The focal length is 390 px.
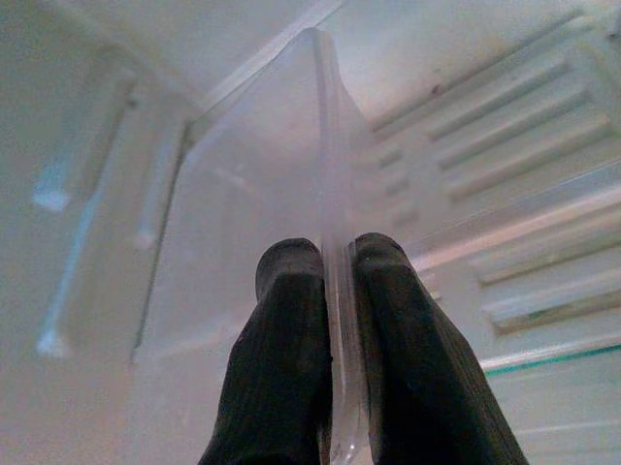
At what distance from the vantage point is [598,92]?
25.6 cm

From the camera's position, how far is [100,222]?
0.843ft

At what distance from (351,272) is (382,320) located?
0.017 meters

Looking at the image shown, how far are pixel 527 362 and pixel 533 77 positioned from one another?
0.663 feet

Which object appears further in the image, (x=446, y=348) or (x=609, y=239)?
(x=609, y=239)

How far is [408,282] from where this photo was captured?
7.4 cm

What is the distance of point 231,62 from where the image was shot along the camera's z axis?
311mm

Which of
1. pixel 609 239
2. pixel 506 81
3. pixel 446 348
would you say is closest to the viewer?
pixel 446 348

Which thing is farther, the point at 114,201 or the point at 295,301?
the point at 114,201

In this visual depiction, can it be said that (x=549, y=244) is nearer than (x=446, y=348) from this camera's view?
No

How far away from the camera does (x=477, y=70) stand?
307 millimetres

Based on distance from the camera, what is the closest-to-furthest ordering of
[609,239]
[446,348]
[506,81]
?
1. [446,348]
2. [609,239]
3. [506,81]

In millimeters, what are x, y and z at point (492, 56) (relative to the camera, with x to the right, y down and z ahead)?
(139, -131, 298)

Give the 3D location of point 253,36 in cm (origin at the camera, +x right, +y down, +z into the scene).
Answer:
(-4.2, -14.5, 29.4)

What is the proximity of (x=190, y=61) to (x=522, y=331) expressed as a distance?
0.303m

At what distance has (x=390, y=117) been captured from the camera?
0.351 metres

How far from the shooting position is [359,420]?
0.230ft

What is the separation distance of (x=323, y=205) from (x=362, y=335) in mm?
43

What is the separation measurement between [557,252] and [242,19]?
0.263m

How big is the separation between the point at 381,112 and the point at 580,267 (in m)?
0.197

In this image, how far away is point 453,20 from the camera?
0.275 meters

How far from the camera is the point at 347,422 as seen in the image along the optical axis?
0.070 metres

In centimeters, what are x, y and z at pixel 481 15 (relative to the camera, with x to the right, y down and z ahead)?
(11.9, -14.9, 27.1)
